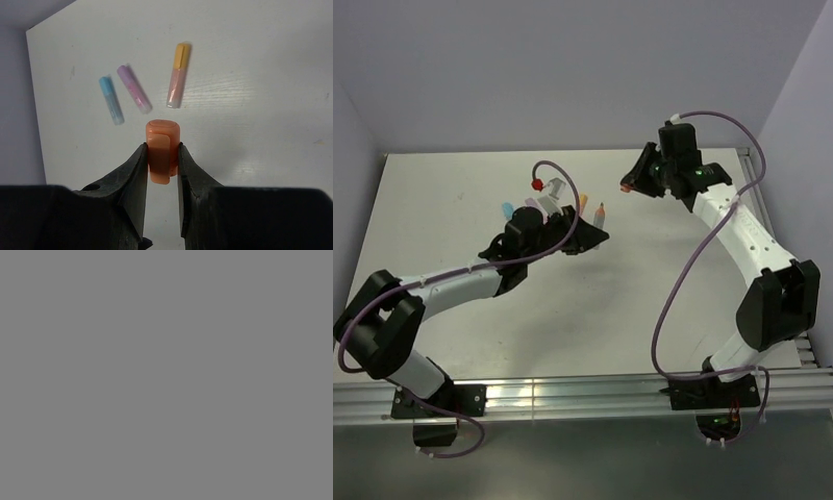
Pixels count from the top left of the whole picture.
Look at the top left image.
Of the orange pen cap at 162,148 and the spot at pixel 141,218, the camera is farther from the orange pen cap at 162,148.
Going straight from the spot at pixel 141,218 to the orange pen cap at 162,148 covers 4 centimetres.
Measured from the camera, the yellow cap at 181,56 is 36 centimetres away.
